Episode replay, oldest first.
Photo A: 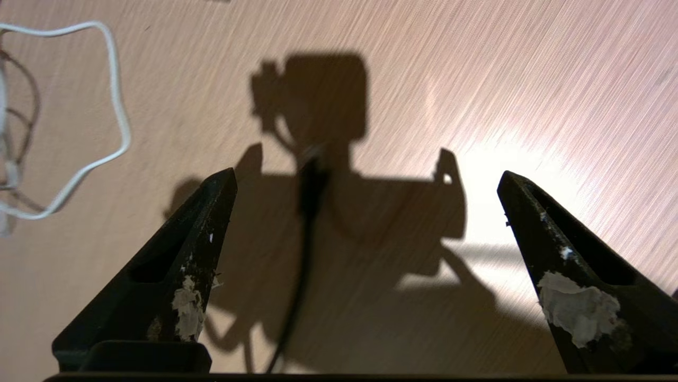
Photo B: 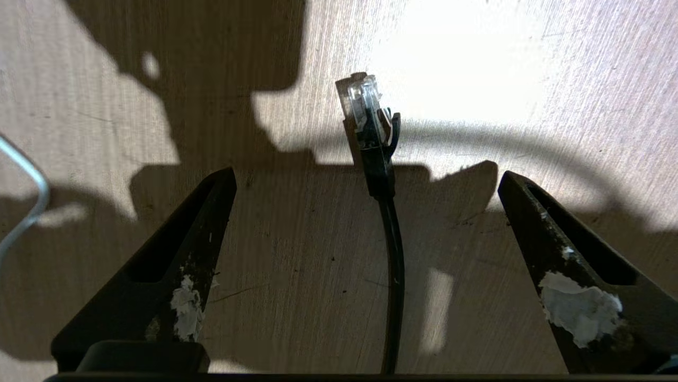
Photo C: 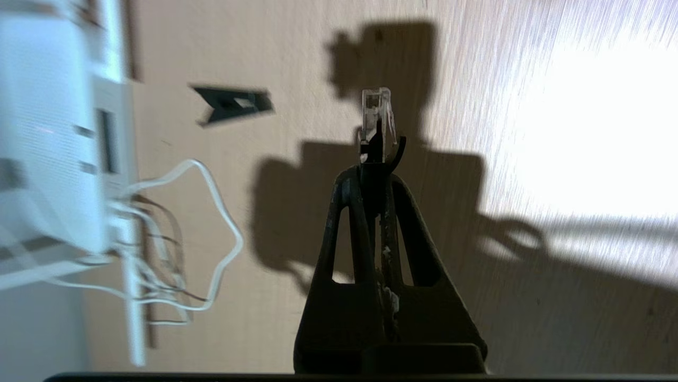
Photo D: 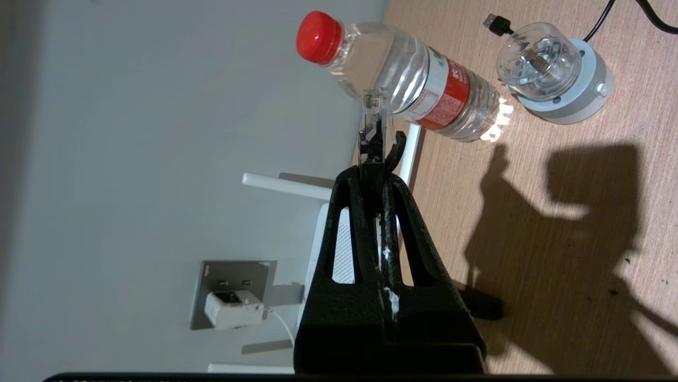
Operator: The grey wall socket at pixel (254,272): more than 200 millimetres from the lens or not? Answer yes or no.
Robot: Yes.
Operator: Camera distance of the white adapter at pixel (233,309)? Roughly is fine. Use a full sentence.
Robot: Measured from the camera, the white adapter at pixel (233,309) is 419 millimetres away.
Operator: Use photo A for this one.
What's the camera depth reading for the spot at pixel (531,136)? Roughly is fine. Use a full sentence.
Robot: From where the picture was taken, the spot at pixel (531,136) is about 181 millimetres away.
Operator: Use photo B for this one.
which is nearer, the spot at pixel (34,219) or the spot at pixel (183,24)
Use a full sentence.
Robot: Of the two, the spot at pixel (34,219) and the spot at pixel (183,24), the one nearest the camera is the spot at pixel (183,24).
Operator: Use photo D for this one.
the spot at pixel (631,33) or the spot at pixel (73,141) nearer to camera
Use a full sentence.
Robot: Depth-wise, of the spot at pixel (631,33) and the spot at pixel (73,141), the nearer is the spot at pixel (631,33).
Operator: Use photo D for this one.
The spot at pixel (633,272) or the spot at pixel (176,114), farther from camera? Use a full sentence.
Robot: Comparing the spot at pixel (633,272) with the spot at pixel (176,114), the object at greater depth is the spot at pixel (176,114).
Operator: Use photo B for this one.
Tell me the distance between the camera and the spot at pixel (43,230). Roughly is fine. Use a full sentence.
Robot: Looking through the camera, the spot at pixel (43,230) is about 151 millimetres away.
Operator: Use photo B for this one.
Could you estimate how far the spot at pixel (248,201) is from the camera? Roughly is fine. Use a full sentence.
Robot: The camera is separated from the spot at pixel (248,201) by 146 millimetres.
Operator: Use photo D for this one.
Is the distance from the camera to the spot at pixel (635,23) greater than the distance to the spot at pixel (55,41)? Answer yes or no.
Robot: No.
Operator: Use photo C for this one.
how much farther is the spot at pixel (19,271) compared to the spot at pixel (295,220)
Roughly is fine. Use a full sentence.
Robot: The camera's distance to the spot at pixel (19,271) is greater than its distance to the spot at pixel (295,220) by 80 millimetres.
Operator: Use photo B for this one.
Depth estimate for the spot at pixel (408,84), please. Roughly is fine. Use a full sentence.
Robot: Looking through the camera, the spot at pixel (408,84) is about 128 millimetres away.
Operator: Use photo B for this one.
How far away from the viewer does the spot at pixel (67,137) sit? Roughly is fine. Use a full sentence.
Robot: The spot at pixel (67,137) lies at roughly 136 millimetres from the camera.
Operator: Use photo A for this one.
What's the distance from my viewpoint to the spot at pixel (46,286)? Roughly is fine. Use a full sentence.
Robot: The camera is separated from the spot at pixel (46,286) by 256 millimetres.
